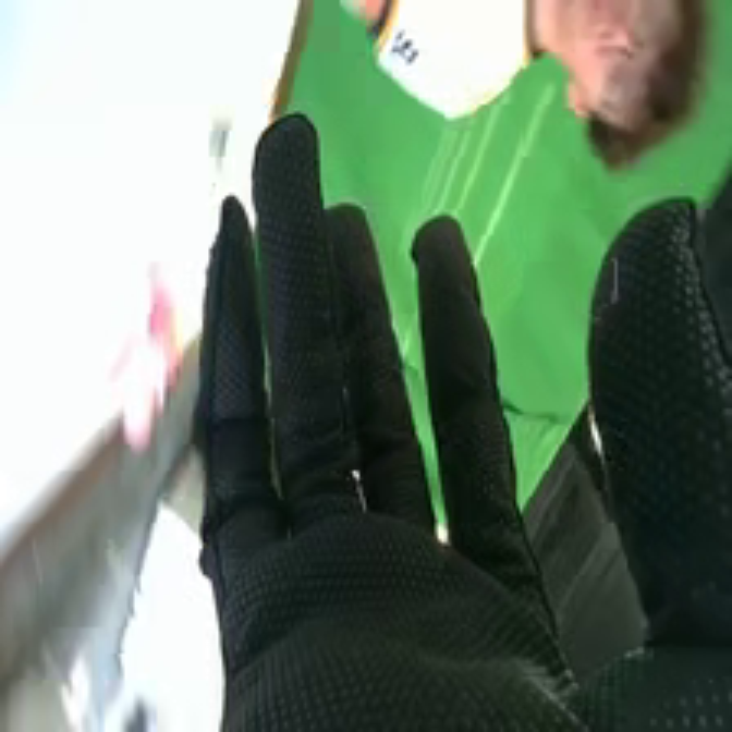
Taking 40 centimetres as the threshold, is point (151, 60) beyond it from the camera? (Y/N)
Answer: N.
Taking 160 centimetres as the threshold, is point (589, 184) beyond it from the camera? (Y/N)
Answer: N.
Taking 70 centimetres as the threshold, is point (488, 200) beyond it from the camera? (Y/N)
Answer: Y.
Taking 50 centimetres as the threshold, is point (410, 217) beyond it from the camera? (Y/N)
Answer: Y.
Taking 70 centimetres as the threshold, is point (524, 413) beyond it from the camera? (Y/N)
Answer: Y.
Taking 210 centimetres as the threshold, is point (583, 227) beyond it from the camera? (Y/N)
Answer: N.
